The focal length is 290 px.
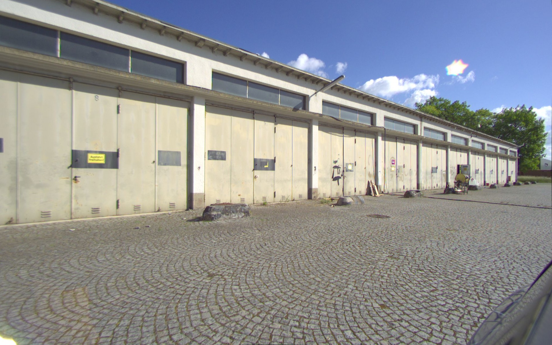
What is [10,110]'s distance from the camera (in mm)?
6756

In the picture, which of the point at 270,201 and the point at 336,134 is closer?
the point at 270,201

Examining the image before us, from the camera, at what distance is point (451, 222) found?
788cm

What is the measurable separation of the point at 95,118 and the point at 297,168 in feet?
26.3

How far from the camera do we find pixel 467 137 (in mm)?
28896

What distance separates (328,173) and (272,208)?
5.25 metres

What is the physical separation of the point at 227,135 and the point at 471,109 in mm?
55757

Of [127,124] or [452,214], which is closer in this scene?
[127,124]

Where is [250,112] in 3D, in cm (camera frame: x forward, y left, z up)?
(1130, 87, 216)

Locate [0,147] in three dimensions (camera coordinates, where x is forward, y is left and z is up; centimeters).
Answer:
(665, 633, 50)

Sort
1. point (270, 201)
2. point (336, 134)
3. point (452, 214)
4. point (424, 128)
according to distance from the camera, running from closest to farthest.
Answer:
1. point (452, 214)
2. point (270, 201)
3. point (336, 134)
4. point (424, 128)

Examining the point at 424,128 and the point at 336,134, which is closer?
the point at 336,134

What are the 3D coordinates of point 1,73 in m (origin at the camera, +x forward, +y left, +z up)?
(6.66, 6.32, 2.15)

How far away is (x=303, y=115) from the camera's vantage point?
13.0 metres

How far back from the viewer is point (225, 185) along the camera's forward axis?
34.7 feet

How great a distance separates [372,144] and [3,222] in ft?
53.7

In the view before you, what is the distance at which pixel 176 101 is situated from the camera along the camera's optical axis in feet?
30.8

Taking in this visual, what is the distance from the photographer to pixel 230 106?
1068 centimetres

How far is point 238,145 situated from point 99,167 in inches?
184

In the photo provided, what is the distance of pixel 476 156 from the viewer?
100 feet

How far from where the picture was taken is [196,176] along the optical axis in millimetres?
9664

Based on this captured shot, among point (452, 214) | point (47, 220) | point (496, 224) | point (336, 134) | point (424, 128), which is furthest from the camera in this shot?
point (424, 128)

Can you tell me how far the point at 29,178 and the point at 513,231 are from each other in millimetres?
11975
